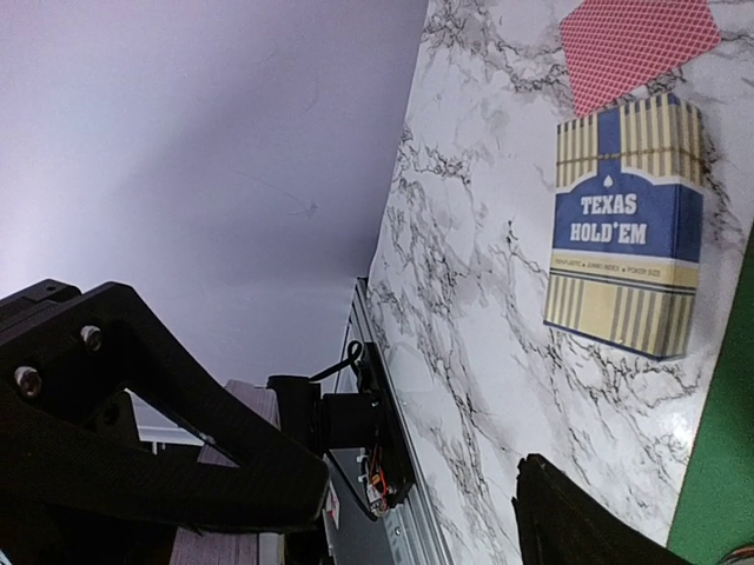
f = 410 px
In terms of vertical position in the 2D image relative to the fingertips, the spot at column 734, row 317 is further up.
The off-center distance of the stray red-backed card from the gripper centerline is 113 mm to the right.
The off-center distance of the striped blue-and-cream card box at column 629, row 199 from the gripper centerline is 92 mm to the right.
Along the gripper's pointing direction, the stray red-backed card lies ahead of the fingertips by 106 mm.
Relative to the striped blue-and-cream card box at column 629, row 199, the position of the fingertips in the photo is lower.
